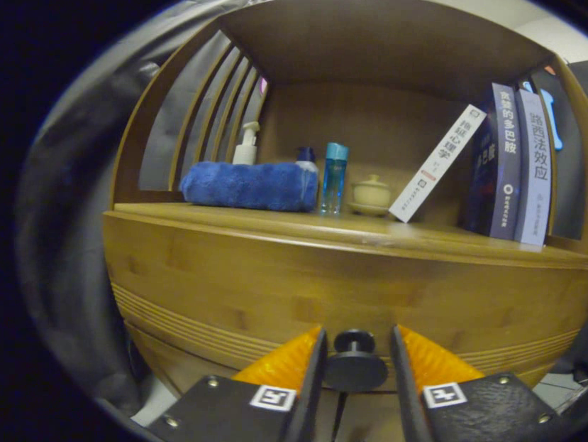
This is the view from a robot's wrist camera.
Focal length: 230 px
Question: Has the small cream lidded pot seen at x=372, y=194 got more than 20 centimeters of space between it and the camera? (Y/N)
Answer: Y.

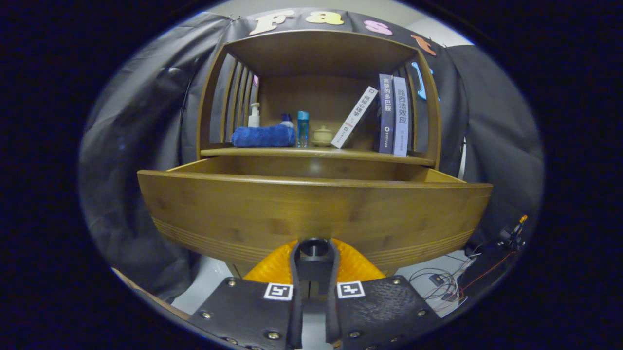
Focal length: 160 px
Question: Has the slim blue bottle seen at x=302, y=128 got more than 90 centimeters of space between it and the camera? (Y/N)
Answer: N.

